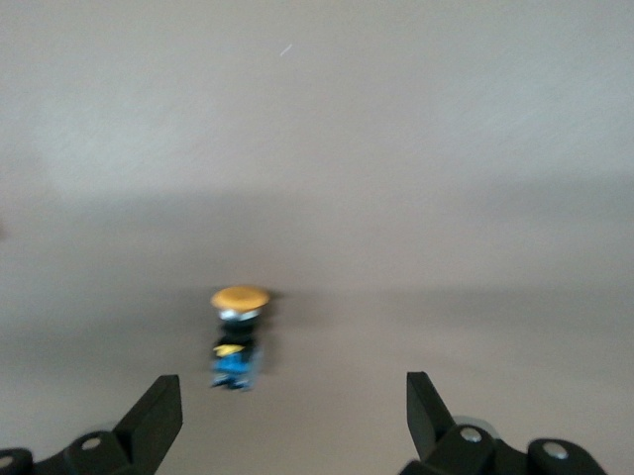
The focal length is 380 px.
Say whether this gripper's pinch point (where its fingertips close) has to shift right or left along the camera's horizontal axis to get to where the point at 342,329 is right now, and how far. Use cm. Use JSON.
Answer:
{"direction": "right", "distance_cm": 3.0}

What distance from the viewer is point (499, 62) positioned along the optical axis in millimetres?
269

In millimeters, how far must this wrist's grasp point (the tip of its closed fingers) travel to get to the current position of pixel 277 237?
159

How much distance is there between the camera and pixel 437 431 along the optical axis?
0.11m

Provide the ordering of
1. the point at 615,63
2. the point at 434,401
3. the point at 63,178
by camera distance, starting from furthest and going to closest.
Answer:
the point at 63,178
the point at 615,63
the point at 434,401

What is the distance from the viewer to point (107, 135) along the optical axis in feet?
1.00

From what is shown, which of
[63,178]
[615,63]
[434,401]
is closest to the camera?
[434,401]

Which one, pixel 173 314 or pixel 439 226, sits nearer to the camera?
pixel 439 226

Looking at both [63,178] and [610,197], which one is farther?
[63,178]

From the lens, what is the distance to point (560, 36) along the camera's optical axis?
26.2 cm

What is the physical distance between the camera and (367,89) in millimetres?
281

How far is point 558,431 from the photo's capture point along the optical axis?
319 millimetres

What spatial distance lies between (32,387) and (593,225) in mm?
507

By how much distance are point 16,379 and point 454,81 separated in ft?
1.53

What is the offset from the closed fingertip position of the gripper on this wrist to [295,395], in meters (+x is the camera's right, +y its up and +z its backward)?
(-0.010, -0.078, -0.172)

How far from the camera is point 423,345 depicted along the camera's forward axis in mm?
316

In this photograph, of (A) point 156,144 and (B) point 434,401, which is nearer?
(B) point 434,401

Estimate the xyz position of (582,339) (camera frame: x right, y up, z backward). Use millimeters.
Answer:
(210, -80, -302)

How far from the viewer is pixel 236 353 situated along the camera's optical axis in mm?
315

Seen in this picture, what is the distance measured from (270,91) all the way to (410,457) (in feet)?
1.08

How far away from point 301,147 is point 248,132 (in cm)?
4.3

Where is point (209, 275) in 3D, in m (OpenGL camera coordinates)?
(-0.092, -0.031, -0.322)

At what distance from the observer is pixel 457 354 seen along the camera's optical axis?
315mm

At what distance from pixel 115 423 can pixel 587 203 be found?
0.45 meters

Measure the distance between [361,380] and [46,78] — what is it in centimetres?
35.6

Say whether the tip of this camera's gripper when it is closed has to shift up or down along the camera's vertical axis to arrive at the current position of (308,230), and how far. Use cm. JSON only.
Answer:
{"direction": "up", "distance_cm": 6.7}

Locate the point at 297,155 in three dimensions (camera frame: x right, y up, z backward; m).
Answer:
(-0.017, 0.064, -0.295)
